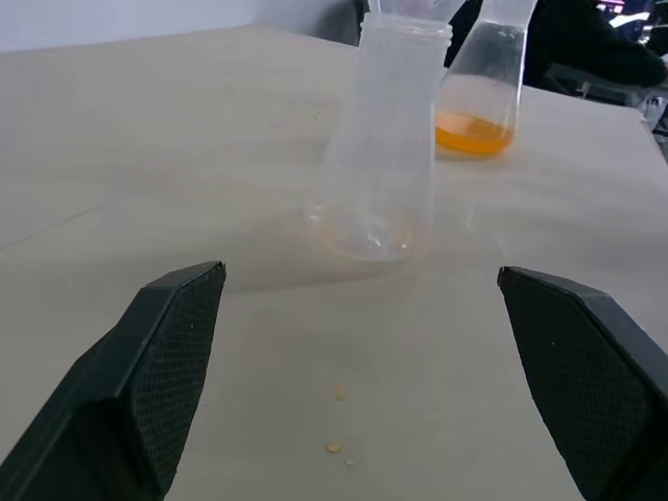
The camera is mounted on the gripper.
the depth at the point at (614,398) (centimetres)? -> That's 6.3 centimetres.
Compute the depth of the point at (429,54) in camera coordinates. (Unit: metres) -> Approximately 0.181 metres.
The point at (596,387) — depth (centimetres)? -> 6.6 centimetres.
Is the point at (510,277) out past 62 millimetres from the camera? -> yes
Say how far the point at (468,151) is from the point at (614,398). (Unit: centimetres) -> It's about 35.9 centimetres.
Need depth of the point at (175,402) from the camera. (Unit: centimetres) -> Looks like 7.1 centimetres.
